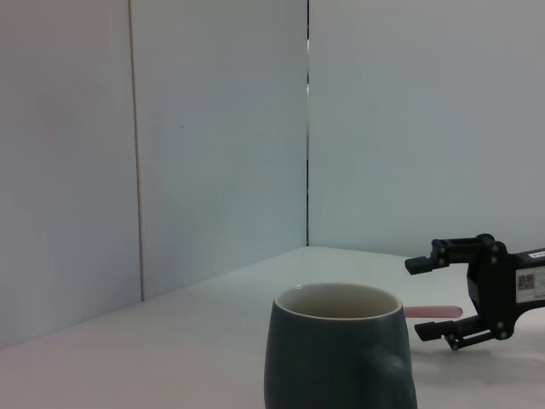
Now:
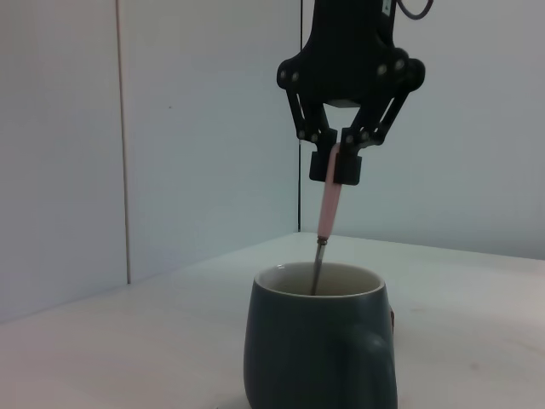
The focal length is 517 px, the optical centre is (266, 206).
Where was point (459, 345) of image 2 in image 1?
[473, 363]
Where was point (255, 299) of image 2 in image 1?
[275, 321]
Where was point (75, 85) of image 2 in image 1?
[93, 108]
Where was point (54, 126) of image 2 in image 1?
[73, 148]
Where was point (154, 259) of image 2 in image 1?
[168, 276]
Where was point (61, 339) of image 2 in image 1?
[81, 358]
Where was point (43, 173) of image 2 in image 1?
[62, 194]
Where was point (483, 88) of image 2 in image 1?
[490, 105]
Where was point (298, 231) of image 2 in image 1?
[306, 245]
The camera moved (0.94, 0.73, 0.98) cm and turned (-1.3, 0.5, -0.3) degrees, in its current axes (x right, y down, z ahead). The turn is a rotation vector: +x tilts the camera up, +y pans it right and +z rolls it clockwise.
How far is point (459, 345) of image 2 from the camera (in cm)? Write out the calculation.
Same point in image 1: (473, 363)
Lens distortion: small
Without the rotation = (473, 363) rotated by (1.3, -0.5, 0.3) degrees = (466, 351)
Parallax in x = 466 - 459 = 7 px, too small to triangulate
Depth ≈ 44.6 cm
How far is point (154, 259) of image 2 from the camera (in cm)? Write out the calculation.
Same point in image 1: (168, 276)
Lens distortion: small
Without the rotation = (168, 276) rotated by (1.3, -0.5, 0.3) degrees = (163, 264)
Parallax in x = 163 - 154 = 9 px, too small to triangulate
Depth ≈ 65.4 cm
